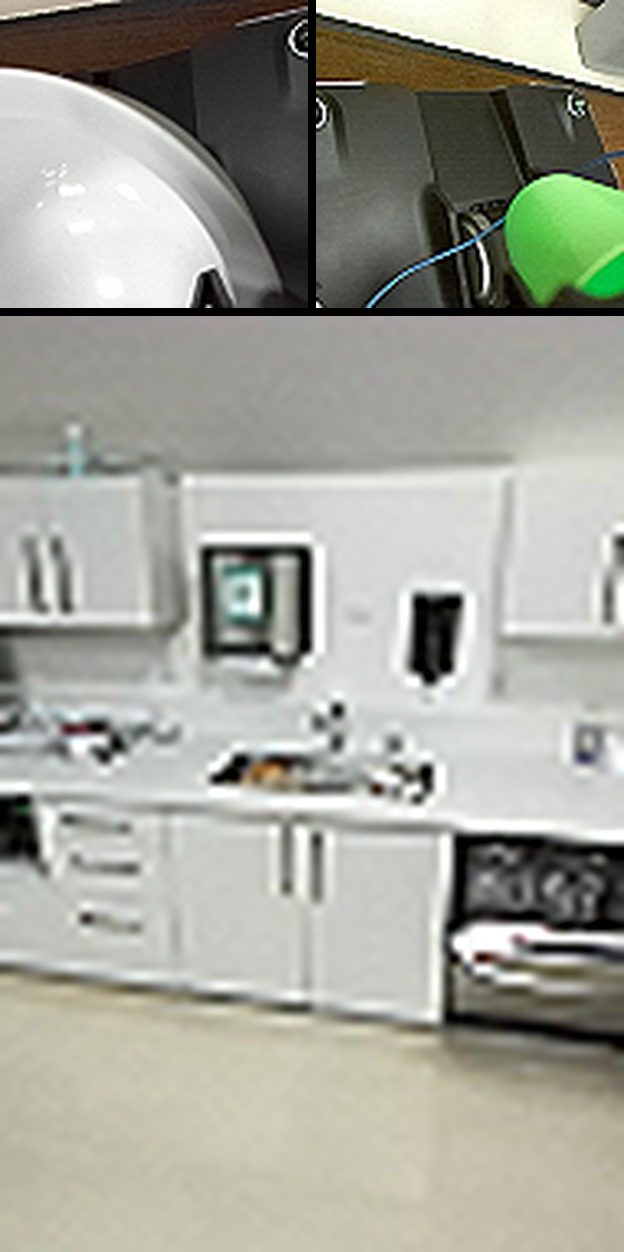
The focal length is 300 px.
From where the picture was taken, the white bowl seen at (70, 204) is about 16.1 centimetres away.
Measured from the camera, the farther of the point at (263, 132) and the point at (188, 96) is the point at (188, 96).
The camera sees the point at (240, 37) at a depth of 42.4 centimetres.
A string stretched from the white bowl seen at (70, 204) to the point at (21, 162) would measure 3.2 centimetres.
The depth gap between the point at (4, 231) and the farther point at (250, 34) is 24.9 centimetres.
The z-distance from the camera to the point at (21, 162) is 15.6 centimetres.
